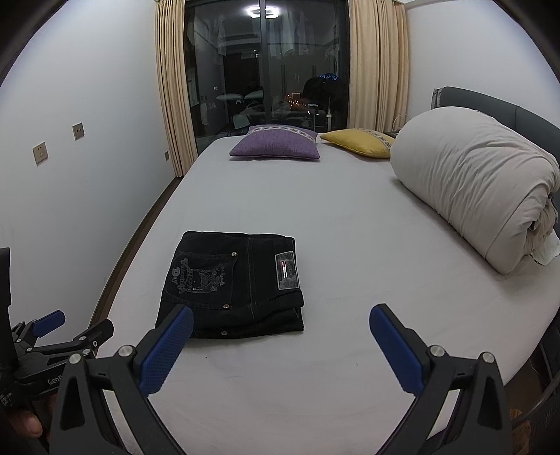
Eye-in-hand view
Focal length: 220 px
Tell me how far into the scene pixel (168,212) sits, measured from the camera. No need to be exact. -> 62 cm
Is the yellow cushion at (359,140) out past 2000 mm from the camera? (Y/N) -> N
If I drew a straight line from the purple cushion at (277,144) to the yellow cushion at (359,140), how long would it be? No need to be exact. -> 48 cm
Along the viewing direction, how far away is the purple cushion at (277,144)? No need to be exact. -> 95 cm
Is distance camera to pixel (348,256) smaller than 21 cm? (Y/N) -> N
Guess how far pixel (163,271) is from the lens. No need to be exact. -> 42 cm
